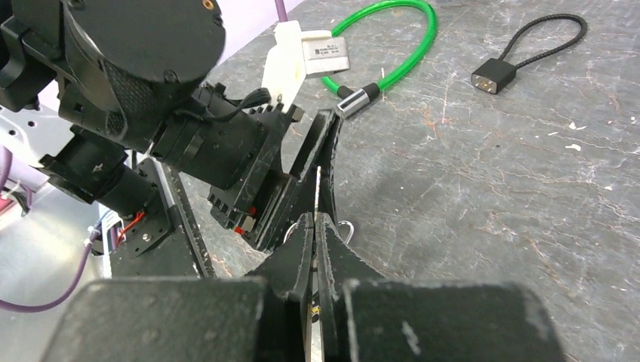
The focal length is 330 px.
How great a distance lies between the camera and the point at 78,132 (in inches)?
15.06

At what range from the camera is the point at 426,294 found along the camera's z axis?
33 millimetres

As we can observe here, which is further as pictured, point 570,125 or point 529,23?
point 529,23

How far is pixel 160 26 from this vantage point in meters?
0.13

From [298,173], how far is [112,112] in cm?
10.6

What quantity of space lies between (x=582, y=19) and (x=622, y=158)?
0.19 m

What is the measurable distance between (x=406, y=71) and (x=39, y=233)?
680 millimetres

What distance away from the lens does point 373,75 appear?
0.46 m

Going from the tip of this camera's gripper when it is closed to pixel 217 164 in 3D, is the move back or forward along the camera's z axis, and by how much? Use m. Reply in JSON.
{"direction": "forward", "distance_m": 0.058}

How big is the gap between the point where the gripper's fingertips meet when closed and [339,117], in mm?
84

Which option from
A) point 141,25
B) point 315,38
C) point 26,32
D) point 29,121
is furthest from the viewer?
point 29,121

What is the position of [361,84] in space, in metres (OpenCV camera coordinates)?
(0.060, -0.138, 0.458)

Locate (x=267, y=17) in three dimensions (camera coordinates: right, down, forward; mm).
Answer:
(-117, -379, 746)

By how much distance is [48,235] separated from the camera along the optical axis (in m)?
0.56

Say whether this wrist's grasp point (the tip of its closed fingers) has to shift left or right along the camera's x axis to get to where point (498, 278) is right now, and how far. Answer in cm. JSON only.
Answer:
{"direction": "right", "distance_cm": 14.2}

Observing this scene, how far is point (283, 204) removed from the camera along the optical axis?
0.655 ft

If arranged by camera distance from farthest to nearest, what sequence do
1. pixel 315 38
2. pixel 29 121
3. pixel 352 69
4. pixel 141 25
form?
pixel 352 69, pixel 29 121, pixel 315 38, pixel 141 25

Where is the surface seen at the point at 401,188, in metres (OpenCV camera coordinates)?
(0.085, 0.007, 0.336)

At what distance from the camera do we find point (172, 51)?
0.13 metres

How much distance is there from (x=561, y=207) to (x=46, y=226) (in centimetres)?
76.6

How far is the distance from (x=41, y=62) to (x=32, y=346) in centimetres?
44.2

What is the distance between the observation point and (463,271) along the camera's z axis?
267 mm

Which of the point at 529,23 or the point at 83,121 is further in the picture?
the point at 529,23

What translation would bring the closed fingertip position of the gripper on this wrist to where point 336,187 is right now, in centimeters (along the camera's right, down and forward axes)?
(2.1, -1.1, 22.1)

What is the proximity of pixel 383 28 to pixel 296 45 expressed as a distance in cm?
34.4

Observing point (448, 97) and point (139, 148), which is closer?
point (139, 148)

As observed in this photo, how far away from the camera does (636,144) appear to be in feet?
0.88
